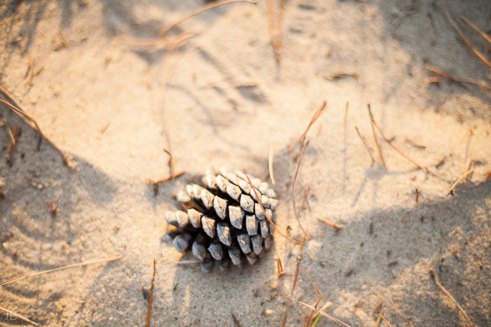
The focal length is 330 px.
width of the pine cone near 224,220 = 4.6cm.
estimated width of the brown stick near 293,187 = 0.1cm.
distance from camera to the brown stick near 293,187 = 16.6cm.
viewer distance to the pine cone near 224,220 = 15.8cm.
